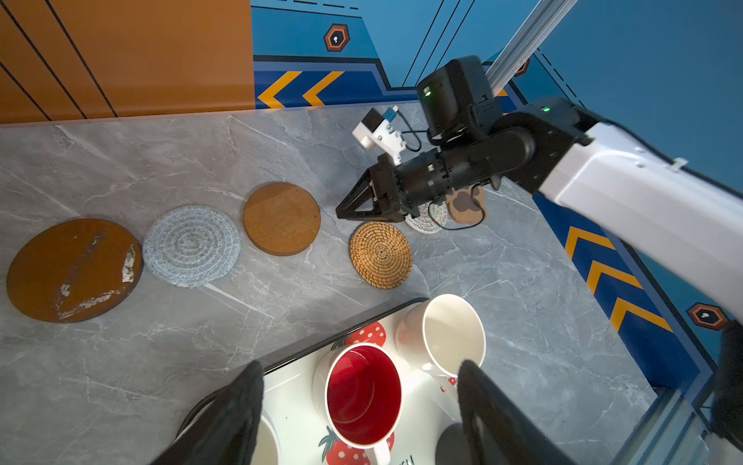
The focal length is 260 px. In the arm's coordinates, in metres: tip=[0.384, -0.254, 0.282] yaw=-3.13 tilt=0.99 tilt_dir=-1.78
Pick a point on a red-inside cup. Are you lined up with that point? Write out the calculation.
Red-inside cup: pixel (365, 390)
Going straight down, the gripper lands at: (290, 378)
Offset right in the image ≈ 0.092 m
Offset up in the image ≈ -0.013 m
Image right, in the arm's axes = (cos(yaw), sin(yaw)) = (cos(-3.13), sin(-3.13)) = (-1.000, -0.012)
Image up, in the arm's axes = (-sin(yaw), cos(yaw)) = (0.012, -1.000)
Move = offset right × image right + offset up × image up = 0.092 × (-1.000, -0.012) + (-0.013) × (0.012, -1.000) = (-0.092, 0.012) m
Goal = tip + move = (0.384, -0.254) + (-0.092, 0.012) = (0.292, -0.242) m
Length of the move = √((-0.092)² + 0.012²) = 0.093 m
Lined up (within 0.02 m)? 0.093 ≥ 0.02, so no
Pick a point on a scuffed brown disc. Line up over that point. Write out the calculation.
Scuffed brown disc: pixel (76, 270)
Going straight down, the gripper lands at: (290, 378)
Offset right in the image ≈ -0.240 m
Offset up in the image ≈ 0.098 m
Image right, in the arm's axes = (cos(yaw), sin(yaw)) = (cos(-3.13), sin(-3.13)) = (-1.000, -0.012)
Image up, in the arm's axes = (-sin(yaw), cos(yaw)) = (0.012, -1.000)
Move = offset right × image right + offset up × image up = -0.240 × (-1.000, -0.012) + 0.098 × (0.012, -1.000) = (0.241, -0.095) m
Goal = tip + move = (0.384, -0.254) + (0.241, -0.095) = (0.625, -0.349) m
Length of the move = √(0.241² + (-0.095)²) = 0.259 m
Lined up already (within 0.02 m)? 0.259 ≥ 0.02, so no
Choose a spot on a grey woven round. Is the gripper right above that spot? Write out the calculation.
Grey woven round: pixel (192, 241)
Going straight down, the gripper lands at: (290, 378)
Offset right in the image ≈ -0.141 m
Offset up in the image ≈ 0.146 m
Image right, in the arm's axes = (cos(yaw), sin(yaw)) = (cos(-3.13), sin(-3.13)) = (-1.000, -0.012)
Image up, in the arm's axes = (-sin(yaw), cos(yaw)) = (0.012, -1.000)
Move = offset right × image right + offset up × image up = -0.141 × (-1.000, -0.012) + 0.146 × (0.012, -1.000) = (0.143, -0.144) m
Goal = tip + move = (0.384, -0.254) + (0.143, -0.144) = (0.527, -0.398) m
Length of the move = √(0.143² + (-0.144)²) = 0.203 m
Lined up (within 0.02 m)? 0.203 ≥ 0.02, so no
